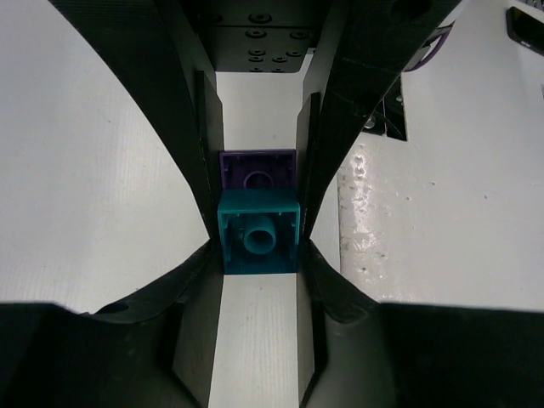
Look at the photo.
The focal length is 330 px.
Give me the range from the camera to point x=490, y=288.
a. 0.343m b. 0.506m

b

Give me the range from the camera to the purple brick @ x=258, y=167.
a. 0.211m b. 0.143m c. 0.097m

b

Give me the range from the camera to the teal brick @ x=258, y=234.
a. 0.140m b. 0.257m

a

